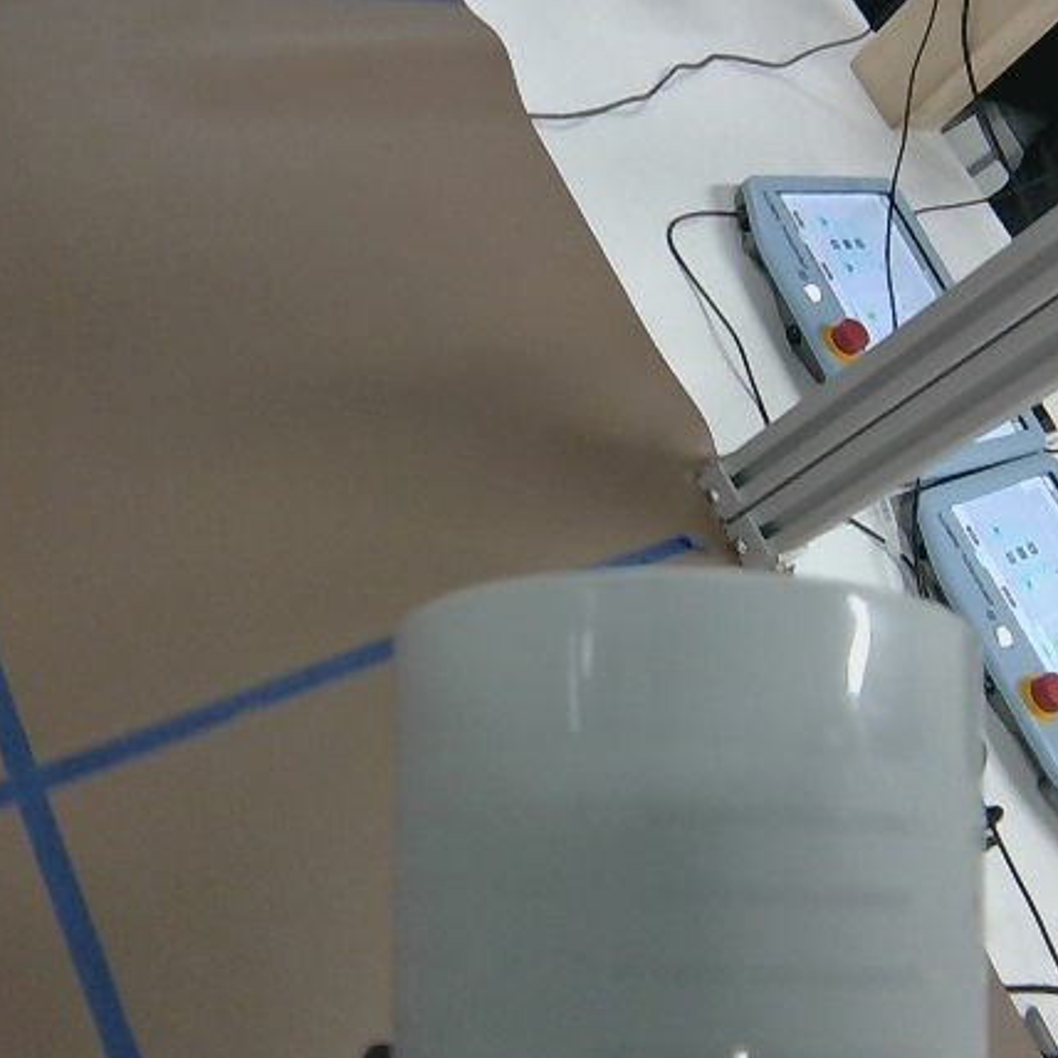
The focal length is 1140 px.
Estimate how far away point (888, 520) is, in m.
0.888
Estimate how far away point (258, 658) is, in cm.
47.0
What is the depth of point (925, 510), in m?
0.875
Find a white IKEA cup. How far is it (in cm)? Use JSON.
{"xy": [690, 839], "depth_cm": 10.5}
